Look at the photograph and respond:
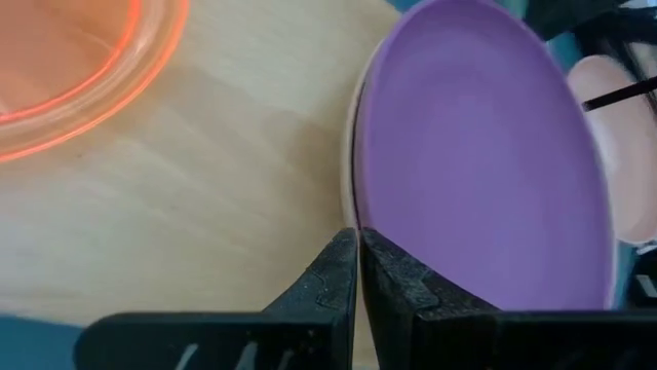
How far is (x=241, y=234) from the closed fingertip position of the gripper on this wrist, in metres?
0.051

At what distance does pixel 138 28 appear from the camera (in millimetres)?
125

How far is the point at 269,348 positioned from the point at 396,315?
41 mm

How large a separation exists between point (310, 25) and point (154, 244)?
0.124 meters

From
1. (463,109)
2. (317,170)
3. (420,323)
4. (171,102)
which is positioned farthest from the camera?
(463,109)

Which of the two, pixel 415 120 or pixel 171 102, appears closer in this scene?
pixel 171 102

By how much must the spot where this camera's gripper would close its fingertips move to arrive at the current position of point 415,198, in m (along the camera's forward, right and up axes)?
(0.056, 0.032, 0.014)

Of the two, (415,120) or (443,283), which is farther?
(415,120)

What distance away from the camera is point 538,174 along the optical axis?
206 mm

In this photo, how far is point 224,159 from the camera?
13.4 centimetres

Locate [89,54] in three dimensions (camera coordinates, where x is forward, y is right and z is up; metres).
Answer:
(0.116, -0.085, 0.047)

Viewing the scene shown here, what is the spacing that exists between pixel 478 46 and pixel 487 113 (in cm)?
3.8

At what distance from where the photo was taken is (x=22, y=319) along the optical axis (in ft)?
0.336

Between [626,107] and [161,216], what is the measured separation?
48.7cm

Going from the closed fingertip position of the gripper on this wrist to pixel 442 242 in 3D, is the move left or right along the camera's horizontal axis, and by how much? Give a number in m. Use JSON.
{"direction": "right", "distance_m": 0.047}

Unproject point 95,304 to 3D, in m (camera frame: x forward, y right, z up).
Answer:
(0.106, -0.076, -0.038)

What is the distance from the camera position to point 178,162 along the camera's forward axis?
0.126m

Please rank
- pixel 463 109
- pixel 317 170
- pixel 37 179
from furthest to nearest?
pixel 463 109 → pixel 317 170 → pixel 37 179

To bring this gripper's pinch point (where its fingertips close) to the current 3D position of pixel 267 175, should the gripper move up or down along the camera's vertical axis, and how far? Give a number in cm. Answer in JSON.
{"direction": "up", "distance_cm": 2.5}

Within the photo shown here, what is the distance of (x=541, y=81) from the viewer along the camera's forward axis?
20.4 centimetres

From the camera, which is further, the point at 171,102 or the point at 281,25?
the point at 281,25

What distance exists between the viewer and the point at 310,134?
0.508ft

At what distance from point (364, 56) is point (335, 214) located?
3.47 inches

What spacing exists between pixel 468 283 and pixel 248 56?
0.156m

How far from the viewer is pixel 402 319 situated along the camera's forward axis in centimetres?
6.5

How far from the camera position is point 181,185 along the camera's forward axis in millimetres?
125

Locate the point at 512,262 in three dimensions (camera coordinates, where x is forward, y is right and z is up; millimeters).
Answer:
(188, 103, -42)
